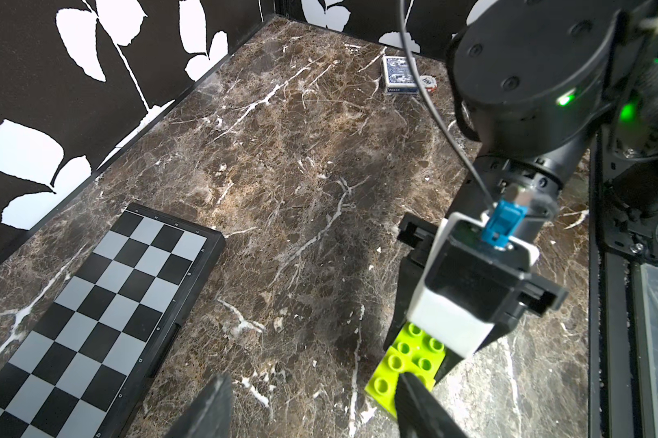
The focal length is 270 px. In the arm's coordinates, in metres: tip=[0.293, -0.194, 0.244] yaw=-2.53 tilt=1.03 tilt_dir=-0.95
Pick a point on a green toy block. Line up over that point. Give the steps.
Green toy block: at (417, 352)
Going straight down, the gripper lands at: (315, 404)
Gap right in the image ≈ 0.074 m
Gap up in the image ≈ 0.026 m
Image right, in the arm's axes = (cos(yaw), sin(yaw)) = (cos(-2.53), sin(-2.53)) = (-0.819, -0.574)
Image up, in the arm's axes = (-sin(yaw), cos(yaw)) = (0.574, -0.819)
Move = gap right * image right + gap up * image up = 0.074 * (-0.819, -0.574) + 0.026 * (0.574, -0.819) = (-0.046, -0.064) m
Target = tip + move = (0.293, -0.194) + (-0.046, -0.064) = (0.247, -0.258) m
Length of the move = sqrt((-0.046)^2 + (-0.064)^2) = 0.079 m
Lined up before moving (within 0.02 m)? 0.079 >= 0.02, so no
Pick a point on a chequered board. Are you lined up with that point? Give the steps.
Chequered board: at (46, 420)
Going straight down, the gripper lands at: (315, 404)
Gap right in the image ≈ -0.255 m
Gap up in the image ≈ -0.013 m
Image right, in the arm's axes = (cos(yaw), sin(yaw)) = (cos(-2.53), sin(-2.53)) = (-0.819, -0.574)
Image up, in the arm's axes = (-sin(yaw), cos(yaw)) = (0.574, -0.819)
Move = gap right * image right + gap up * image up = -0.255 * (-0.819, -0.574) + (-0.013) * (0.574, -0.819) = (0.201, 0.157) m
Target = tip + move = (0.293, -0.194) + (0.201, 0.157) = (0.494, -0.037) m
Length of the move = sqrt(0.201^2 + 0.157^2) = 0.255 m
Lined up (within 0.02 m)? 0.255 >= 0.02, so no
